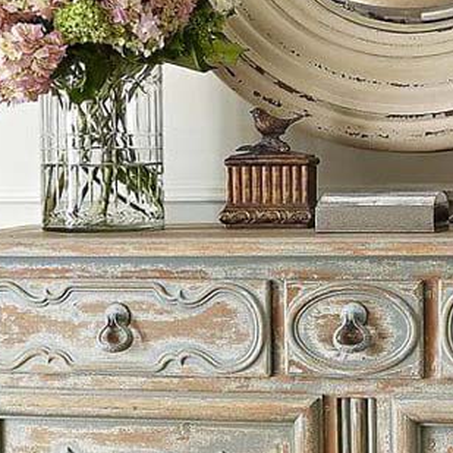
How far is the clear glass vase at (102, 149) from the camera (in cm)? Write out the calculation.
Edges: (158, 67), (158, 227)
Actual size ≈ 26.5 cm
Size in pixels = 227 − 67 = 160 px
Focal length ≈ 1640 px
Distance = focal length × actual size ÷ size in pixels = 1640 × 26.5 ÷ 160 = 271.6 cm
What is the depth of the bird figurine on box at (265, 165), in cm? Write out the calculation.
Edges: (259, 107), (259, 228)
Actual size ≈ 19.9 cm
Size in pixels = 228 − 107 = 121 px
Distance = focal length × actual size ÷ size in pixels = 1640 × 19.9 ÷ 121 = 269.7 cm
